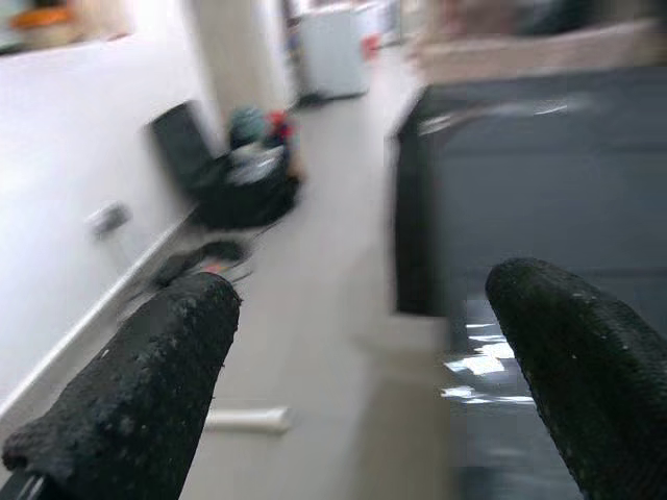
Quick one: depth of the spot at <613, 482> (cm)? 6.4 centimetres
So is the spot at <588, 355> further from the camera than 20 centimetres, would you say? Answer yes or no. No
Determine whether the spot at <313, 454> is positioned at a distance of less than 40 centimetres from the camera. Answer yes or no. No
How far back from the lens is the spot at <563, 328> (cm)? 7.4 centimetres
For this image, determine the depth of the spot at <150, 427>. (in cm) 6.2 centimetres
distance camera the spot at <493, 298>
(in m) 0.098 metres
